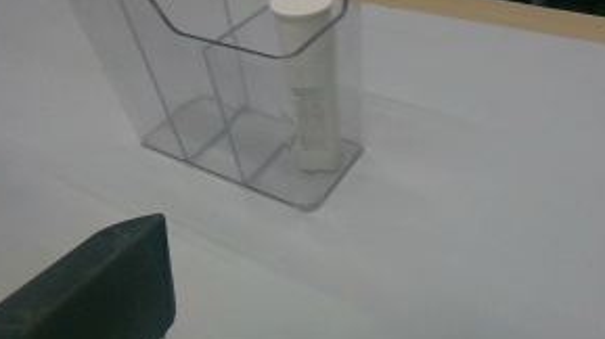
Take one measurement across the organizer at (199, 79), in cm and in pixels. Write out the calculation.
Physical size ≈ 13.0 cm
Opposite edges: (111, 79), (361, 79)
Size in pixels = 361 - 111 = 250 px
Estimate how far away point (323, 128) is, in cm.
20.7
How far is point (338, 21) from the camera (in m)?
0.183
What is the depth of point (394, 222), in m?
0.220
